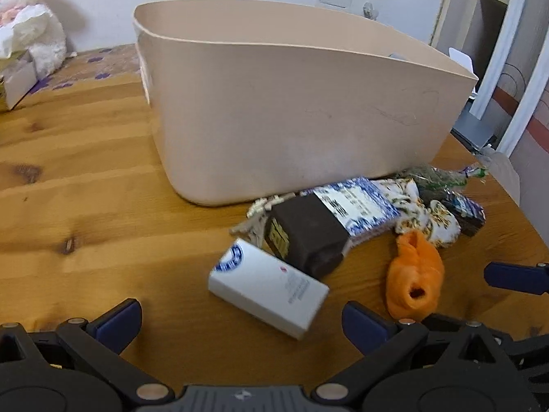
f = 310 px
what depth is the white carton at [250, 279] at
a) 16.3 cm b) 27.9 cm
a
need width of the white carton at [250, 279]
a) 1.8 cm b) 6.5 cm c) 3.4 cm d) 12.6 cm
c
From the camera, how far is the floral cloth at [439, 227]?
a) 34.3 cm b) 11.2 cm c) 6.4 cm d) 19.6 cm
d
How long do you think the white carton at [250, 279] is?
a) 5.9 cm b) 3.1 cm c) 11.4 cm d) 21.9 cm
a
